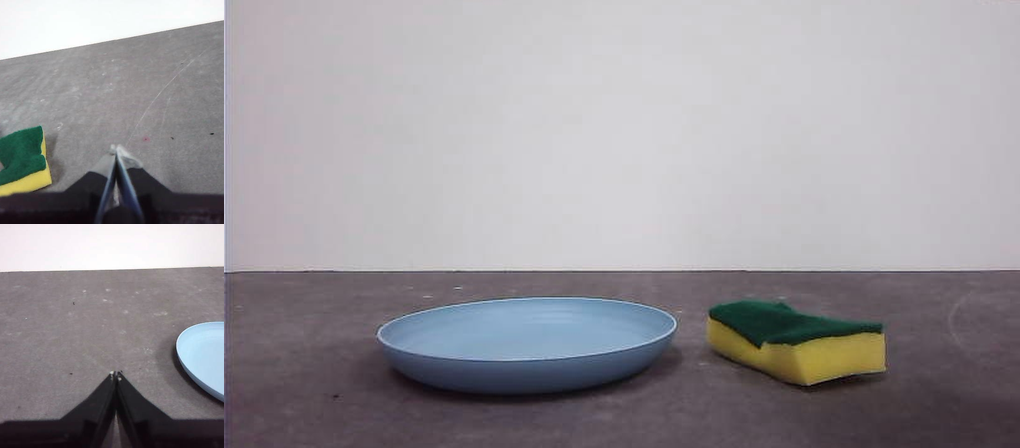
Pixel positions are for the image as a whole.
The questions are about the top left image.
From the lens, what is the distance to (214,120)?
0.308m

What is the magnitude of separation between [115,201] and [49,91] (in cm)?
37.1

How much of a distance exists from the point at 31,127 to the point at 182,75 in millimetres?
319

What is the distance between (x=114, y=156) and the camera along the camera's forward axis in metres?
0.113

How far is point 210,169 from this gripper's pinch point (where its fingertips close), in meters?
0.169

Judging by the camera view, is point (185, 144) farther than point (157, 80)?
No

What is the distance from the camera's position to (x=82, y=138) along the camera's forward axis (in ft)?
1.112

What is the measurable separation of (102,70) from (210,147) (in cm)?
35.1

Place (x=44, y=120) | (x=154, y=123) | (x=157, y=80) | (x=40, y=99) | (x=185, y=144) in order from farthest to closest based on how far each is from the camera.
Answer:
(x=40, y=99), (x=157, y=80), (x=44, y=120), (x=154, y=123), (x=185, y=144)

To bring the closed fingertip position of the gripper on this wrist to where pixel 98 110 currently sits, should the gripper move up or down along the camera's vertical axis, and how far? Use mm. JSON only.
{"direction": "up", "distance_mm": 32}

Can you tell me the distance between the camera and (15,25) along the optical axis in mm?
758

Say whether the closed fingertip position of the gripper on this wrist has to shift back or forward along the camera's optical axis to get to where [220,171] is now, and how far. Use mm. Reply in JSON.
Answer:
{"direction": "forward", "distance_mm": 116}

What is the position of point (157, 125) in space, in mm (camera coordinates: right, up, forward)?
(71, -21, 327)

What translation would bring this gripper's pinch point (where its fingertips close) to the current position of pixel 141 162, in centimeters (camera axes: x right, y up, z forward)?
(3.4, -3.7, 15.0)

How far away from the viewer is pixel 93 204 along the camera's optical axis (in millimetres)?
63

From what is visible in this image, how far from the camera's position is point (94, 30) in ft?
2.447

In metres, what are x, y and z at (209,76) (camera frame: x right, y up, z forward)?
(0.193, 0.071, 0.414)

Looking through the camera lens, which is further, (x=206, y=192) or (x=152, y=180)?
(x=206, y=192)

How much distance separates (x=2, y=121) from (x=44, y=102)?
0.291ft

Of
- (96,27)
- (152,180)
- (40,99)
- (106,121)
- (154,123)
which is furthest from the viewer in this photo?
(96,27)

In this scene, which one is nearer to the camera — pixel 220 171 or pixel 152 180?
pixel 152 180

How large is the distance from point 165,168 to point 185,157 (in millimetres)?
30

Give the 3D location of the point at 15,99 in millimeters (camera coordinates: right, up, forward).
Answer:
(-231, 31, 509)

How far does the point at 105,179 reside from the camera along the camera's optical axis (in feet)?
0.291

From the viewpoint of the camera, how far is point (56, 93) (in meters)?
0.488

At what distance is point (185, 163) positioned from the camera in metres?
0.258

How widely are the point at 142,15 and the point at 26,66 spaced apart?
0.421 m
